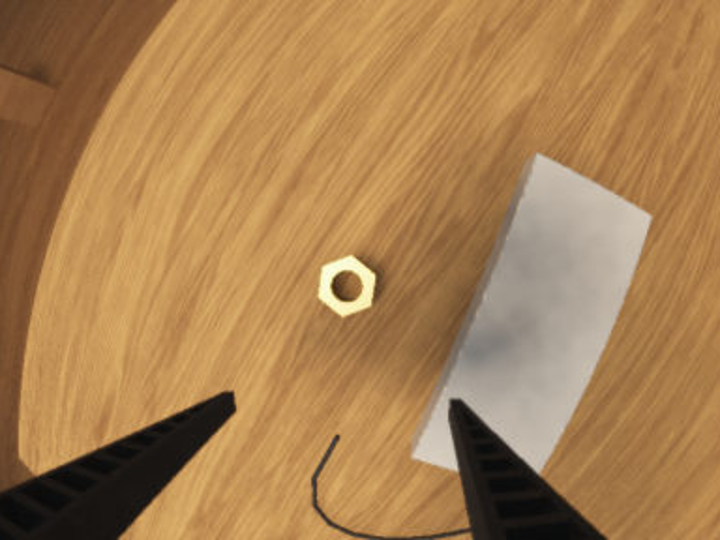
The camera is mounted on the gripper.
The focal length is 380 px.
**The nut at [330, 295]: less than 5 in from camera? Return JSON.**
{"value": false}

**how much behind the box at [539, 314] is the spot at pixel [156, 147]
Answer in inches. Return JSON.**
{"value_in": 1.7}

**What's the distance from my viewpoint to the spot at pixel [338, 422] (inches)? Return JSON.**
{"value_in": 7.9}

